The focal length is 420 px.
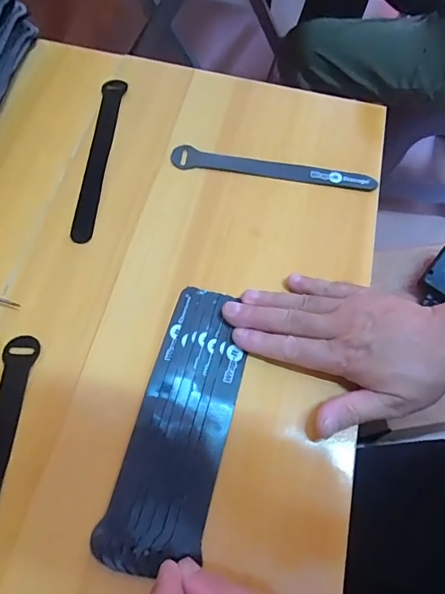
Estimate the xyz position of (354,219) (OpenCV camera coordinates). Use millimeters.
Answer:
(125, -73, 394)

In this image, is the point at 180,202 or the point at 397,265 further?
the point at 397,265

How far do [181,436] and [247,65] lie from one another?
144.6 centimetres

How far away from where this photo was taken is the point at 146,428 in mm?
315

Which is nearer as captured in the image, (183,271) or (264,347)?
(264,347)

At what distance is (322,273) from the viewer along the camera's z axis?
0.371 meters

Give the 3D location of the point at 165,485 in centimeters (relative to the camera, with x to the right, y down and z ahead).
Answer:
(-4.0, 13.2, 30.1)

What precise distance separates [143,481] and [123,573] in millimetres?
54

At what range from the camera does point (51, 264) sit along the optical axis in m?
0.361

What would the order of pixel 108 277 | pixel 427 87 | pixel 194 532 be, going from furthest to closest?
pixel 427 87 > pixel 108 277 > pixel 194 532

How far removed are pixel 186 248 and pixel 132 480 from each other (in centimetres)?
18.9

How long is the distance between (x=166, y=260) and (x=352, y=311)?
0.532 ft

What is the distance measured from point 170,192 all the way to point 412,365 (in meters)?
0.253

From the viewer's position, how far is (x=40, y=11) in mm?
1099

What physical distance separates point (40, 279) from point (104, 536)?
20.0 centimetres

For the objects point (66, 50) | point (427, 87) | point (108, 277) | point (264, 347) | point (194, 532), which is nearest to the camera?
point (194, 532)

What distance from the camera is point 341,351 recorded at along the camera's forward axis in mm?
309

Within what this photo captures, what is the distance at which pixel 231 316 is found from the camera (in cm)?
33.4

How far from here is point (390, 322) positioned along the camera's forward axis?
310 mm

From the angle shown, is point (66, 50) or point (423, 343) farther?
point (66, 50)

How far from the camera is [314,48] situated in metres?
0.632

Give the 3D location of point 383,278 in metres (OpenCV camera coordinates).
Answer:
(0.260, -0.030, 0.676)

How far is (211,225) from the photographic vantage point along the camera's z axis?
38.1 centimetres
